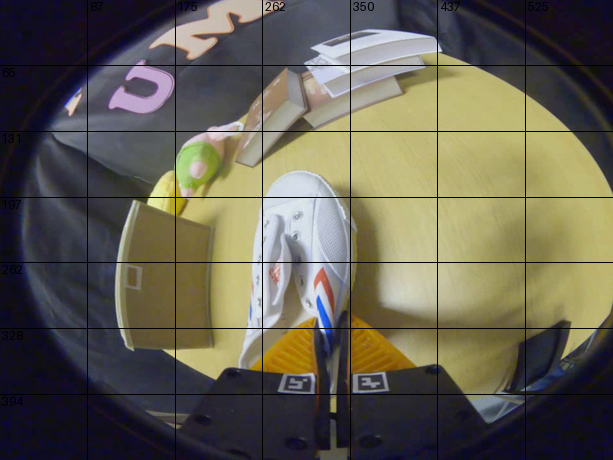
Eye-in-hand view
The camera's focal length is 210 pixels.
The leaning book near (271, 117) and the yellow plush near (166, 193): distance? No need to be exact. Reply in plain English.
About 45 cm, straight-line.

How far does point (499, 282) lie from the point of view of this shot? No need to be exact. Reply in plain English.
Maybe 11 cm.

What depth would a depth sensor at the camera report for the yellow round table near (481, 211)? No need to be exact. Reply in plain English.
Somewhere near 13 cm.

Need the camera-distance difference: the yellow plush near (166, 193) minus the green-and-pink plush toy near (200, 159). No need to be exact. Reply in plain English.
The yellow plush near (166, 193) is 13 cm farther back.

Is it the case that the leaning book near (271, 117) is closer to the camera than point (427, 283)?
no

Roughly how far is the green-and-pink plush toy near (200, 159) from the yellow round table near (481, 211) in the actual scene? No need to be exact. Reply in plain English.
It comes to 49 cm.

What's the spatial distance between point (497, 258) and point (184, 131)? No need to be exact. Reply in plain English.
The distance is about 104 cm.

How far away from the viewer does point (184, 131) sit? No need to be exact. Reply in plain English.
Estimated at 69 cm.

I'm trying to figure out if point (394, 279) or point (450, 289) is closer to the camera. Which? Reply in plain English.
Looks like point (450, 289).

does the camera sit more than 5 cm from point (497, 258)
yes

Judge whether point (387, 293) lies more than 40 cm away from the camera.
no

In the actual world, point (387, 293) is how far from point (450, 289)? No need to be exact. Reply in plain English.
Looks like 6 cm.

